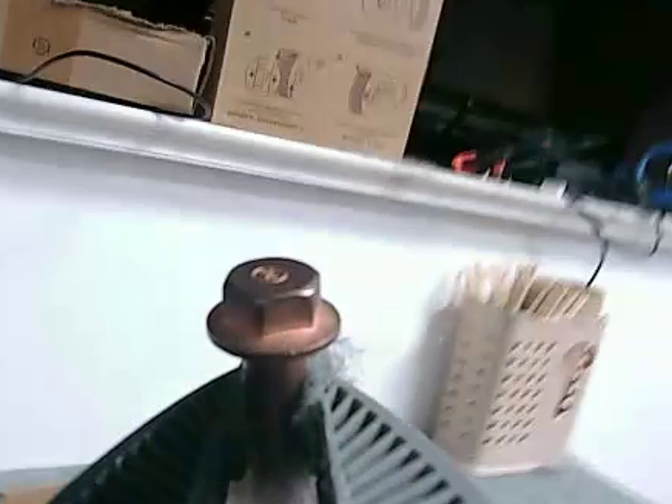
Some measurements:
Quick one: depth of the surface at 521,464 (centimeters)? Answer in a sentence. In this image, the depth of the surface at 521,464 is roughly 64.3cm.
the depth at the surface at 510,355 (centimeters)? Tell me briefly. Measured from the camera, the surface at 510,355 is 60.5cm away.
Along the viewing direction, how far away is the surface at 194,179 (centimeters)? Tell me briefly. The surface at 194,179 is at a depth of 50.1cm.
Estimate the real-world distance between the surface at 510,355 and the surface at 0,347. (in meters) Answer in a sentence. In the real scene, the surface at 510,355 and the surface at 0,347 are separated by 0.405m, point to point.
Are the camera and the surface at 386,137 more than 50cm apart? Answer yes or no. yes
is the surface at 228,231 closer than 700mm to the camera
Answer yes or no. yes
